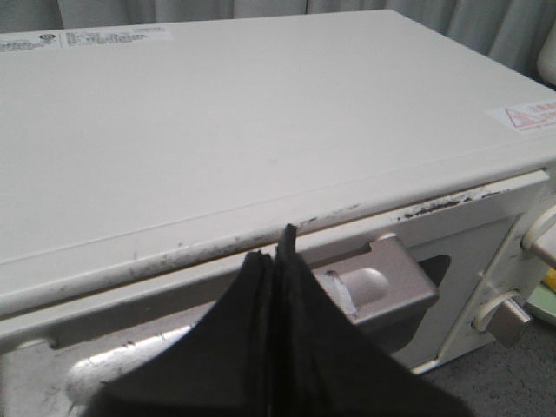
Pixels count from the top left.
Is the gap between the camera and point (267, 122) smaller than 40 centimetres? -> yes
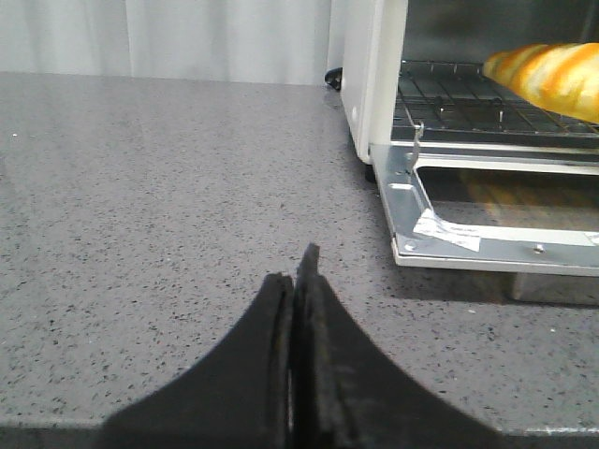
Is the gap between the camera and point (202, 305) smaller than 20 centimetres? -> no
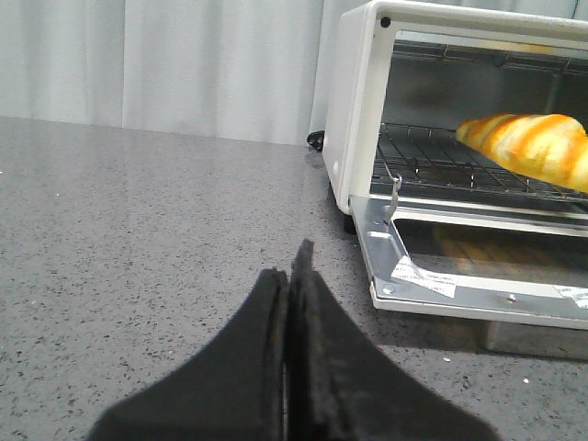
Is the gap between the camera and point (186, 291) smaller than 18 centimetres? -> no
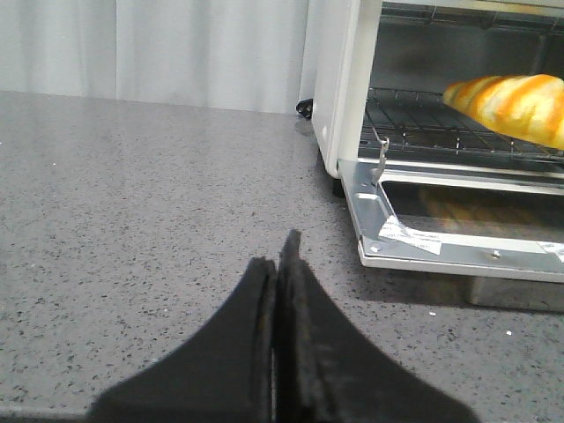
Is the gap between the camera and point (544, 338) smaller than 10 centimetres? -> no
